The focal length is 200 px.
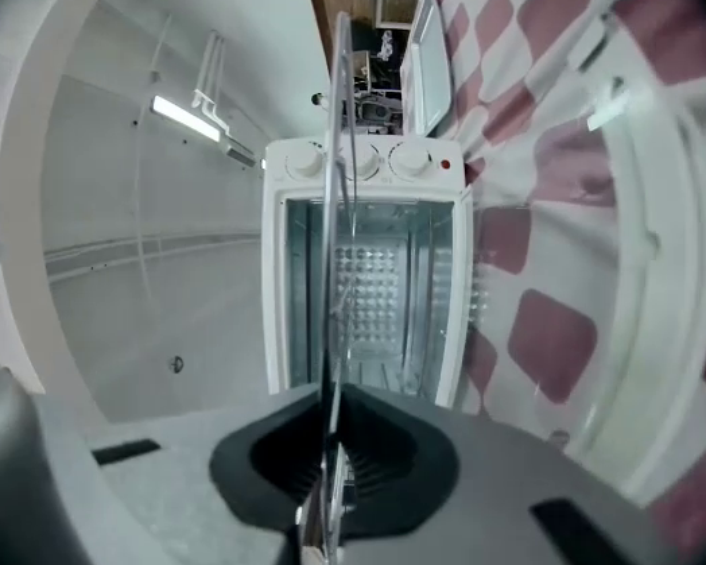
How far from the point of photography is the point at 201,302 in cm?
297.4

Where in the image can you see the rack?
[336,211]

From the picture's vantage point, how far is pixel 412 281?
0.469m

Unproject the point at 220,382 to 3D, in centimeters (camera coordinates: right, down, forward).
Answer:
(-257.9, 194.7, 329.3)

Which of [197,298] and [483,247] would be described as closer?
[483,247]

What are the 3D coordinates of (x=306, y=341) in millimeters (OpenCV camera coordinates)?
(-75, 96, 315)

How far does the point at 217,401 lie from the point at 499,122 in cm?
474.1

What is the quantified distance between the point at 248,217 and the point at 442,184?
16.501 feet

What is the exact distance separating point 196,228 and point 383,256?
345.3 cm

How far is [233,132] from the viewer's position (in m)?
2.500

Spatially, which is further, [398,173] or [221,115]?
[221,115]

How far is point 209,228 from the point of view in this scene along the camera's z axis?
118.20 inches

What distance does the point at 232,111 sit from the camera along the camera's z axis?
2.363 metres

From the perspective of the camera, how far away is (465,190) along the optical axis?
22.1 cm

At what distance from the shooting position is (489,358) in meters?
0.190

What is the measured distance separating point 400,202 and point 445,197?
0.056m

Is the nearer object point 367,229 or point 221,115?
point 367,229

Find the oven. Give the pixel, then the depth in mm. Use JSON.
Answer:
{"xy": [367, 165], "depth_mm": 216}

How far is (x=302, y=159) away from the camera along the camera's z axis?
219mm
